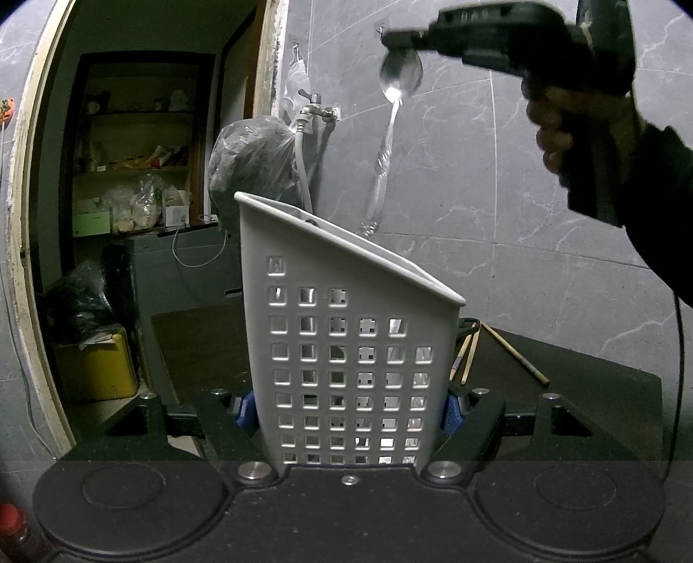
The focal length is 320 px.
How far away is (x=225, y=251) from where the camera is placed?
112.9 cm

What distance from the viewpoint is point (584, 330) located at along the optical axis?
384mm

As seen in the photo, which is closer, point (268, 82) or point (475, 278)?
point (475, 278)

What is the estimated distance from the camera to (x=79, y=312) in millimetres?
1179

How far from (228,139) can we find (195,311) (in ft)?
1.25

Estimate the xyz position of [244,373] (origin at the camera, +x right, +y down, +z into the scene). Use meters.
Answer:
(-0.116, 0.081, 0.333)

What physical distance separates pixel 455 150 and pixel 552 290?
11.57 inches

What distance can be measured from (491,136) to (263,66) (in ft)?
2.41

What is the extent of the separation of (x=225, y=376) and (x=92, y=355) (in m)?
1.48

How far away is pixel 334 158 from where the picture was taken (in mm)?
785

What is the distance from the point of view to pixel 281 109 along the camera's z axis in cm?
79.2

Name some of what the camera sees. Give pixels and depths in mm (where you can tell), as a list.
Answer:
- dark table (597, 389): 281 mm
- metal spoon (387, 138)
- white perforated utensil basket (302, 259)
- yellow box (95, 368): 1233 mm
- grey tiled wall (519, 195): 439 mm
- hanging plastic bag (251, 160): 629 mm

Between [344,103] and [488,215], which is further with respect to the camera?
[344,103]

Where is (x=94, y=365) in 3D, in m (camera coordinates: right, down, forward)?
(-1.295, 0.339, 1.229)

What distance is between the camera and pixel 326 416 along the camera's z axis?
112 mm

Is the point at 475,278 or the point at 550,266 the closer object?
the point at 550,266

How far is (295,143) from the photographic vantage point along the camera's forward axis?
2.355 ft

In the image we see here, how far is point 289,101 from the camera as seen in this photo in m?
0.74
